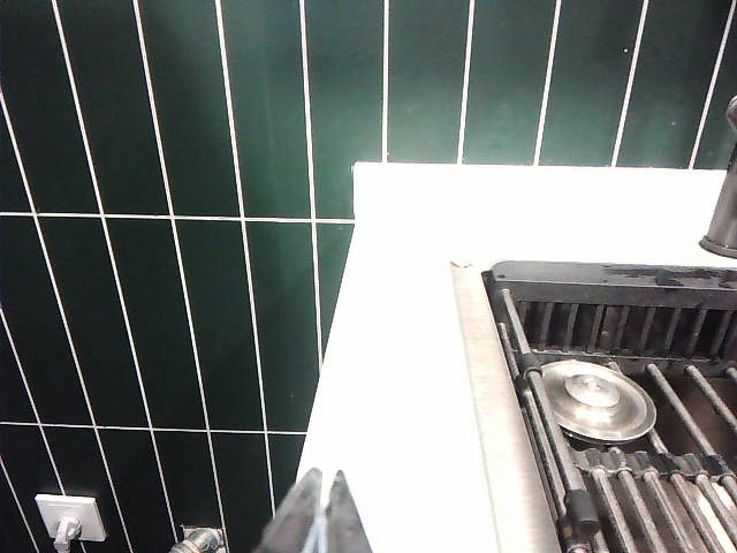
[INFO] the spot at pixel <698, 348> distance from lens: 430 mm.
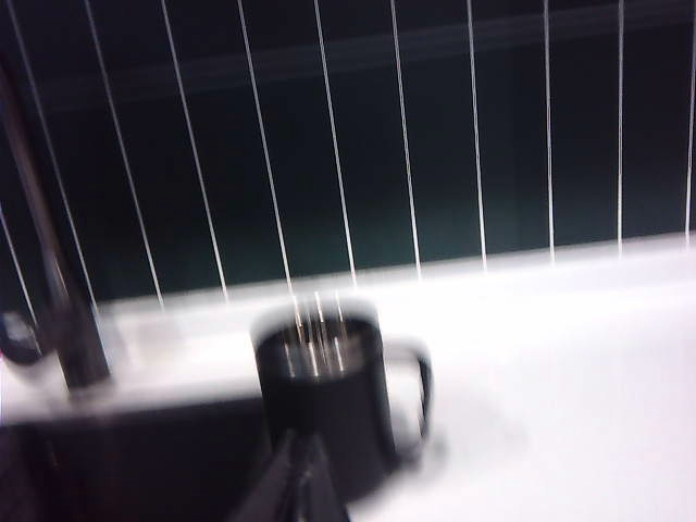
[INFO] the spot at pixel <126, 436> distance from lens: 467 mm.
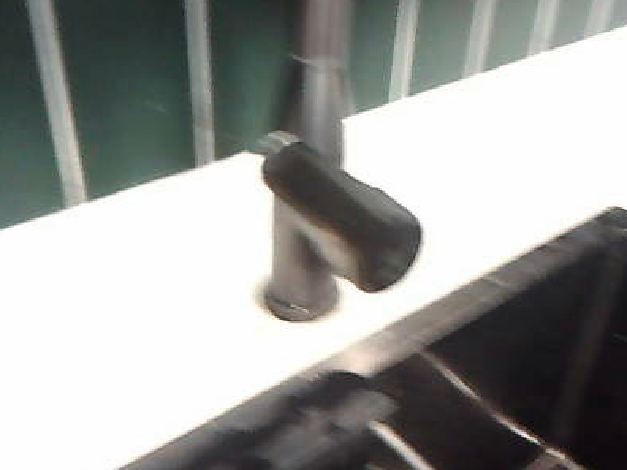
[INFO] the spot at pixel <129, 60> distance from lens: 357 mm.
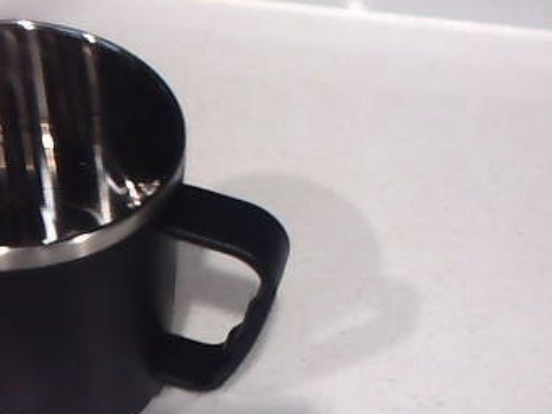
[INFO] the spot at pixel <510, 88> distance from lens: 429 mm.
